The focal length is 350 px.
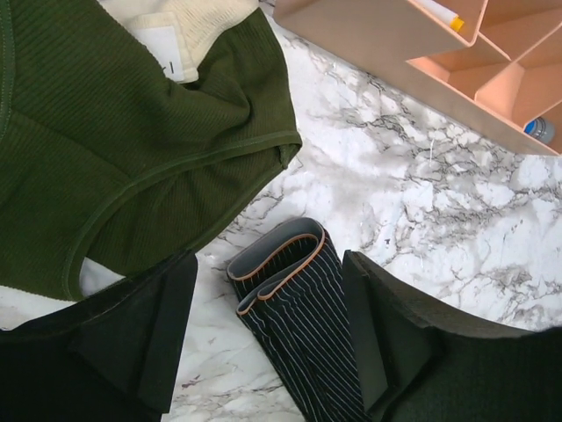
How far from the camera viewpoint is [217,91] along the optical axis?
19.4 centimetres

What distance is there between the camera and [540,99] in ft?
0.978

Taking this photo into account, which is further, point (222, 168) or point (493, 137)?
point (493, 137)

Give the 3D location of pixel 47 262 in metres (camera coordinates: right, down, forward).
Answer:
(-0.124, 0.025, 0.179)

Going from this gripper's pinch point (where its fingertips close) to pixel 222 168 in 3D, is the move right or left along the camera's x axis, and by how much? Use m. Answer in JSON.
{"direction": "left", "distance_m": 0.032}

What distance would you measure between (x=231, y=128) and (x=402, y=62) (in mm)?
126

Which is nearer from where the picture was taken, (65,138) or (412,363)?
(412,363)

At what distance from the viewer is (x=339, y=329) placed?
0.276 m

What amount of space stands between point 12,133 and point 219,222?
117 mm

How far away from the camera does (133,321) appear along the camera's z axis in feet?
0.282

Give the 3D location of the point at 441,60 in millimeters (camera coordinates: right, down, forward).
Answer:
(126, -124, 273)

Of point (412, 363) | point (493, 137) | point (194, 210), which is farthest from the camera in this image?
point (493, 137)

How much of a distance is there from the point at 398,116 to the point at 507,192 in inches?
7.90

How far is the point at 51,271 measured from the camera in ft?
0.589

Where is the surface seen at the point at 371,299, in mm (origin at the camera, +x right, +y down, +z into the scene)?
(26, 25, 101)

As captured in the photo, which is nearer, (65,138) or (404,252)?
(65,138)

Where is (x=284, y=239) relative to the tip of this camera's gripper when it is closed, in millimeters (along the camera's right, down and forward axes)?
(7, -2, 94)

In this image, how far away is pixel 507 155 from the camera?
1.231ft

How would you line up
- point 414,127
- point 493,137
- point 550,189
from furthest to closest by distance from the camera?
point 550,189 > point 493,137 > point 414,127

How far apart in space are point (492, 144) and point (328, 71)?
0.219 metres

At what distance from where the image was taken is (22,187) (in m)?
0.162

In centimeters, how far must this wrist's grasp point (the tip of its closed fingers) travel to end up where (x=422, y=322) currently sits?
8.5

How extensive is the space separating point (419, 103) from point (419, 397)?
28.0cm

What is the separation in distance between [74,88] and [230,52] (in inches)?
3.62

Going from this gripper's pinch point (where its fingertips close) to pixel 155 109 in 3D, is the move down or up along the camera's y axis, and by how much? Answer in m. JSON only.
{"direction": "up", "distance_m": 0.071}

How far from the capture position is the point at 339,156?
268 mm

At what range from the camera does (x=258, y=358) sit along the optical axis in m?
0.273
